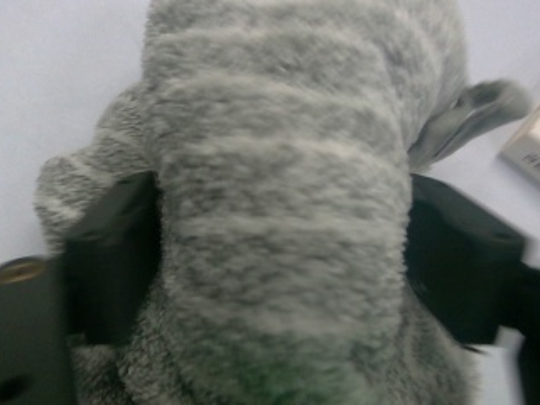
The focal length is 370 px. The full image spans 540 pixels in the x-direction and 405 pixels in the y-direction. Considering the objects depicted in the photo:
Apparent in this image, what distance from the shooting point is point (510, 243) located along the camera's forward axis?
71mm

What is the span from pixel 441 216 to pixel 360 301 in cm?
2.7

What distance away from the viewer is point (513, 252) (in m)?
0.071

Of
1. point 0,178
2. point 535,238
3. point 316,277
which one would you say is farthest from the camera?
point 535,238

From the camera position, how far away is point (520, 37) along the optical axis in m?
0.197

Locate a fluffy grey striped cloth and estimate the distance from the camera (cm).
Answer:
(277,193), 7.0 cm

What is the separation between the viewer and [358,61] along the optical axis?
7.4cm

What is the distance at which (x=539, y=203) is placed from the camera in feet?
0.501

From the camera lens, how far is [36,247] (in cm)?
11.4

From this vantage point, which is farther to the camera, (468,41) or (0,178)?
(468,41)

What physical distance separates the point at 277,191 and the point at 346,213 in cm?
1.4

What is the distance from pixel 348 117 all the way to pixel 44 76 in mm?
133

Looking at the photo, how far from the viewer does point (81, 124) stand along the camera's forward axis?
0.448 ft

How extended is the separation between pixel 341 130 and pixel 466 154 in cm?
11.0

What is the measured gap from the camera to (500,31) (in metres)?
0.197

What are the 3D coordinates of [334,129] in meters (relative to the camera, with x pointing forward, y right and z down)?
(0.072, 0.013, -0.014)

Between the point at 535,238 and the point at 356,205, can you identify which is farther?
the point at 535,238

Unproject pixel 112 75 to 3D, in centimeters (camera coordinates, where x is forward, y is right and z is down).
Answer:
(14.8, -6.6, -5.3)
